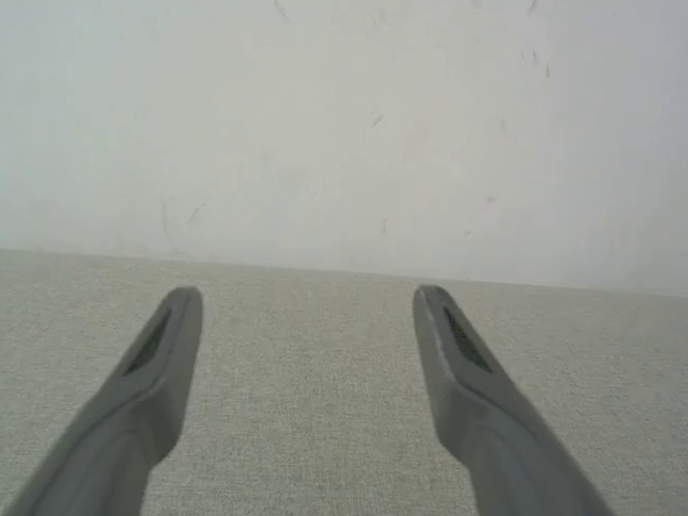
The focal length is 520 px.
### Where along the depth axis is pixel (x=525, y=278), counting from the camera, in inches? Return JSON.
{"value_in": 27.5}

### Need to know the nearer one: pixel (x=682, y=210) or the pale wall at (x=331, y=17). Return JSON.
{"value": "pale wall at (x=331, y=17)"}

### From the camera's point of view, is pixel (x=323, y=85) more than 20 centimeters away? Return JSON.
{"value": true}

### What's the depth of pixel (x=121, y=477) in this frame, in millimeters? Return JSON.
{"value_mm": 69}

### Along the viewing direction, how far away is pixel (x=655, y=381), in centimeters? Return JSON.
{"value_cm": 37.4}

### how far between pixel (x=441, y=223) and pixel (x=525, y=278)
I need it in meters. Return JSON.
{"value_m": 0.145}

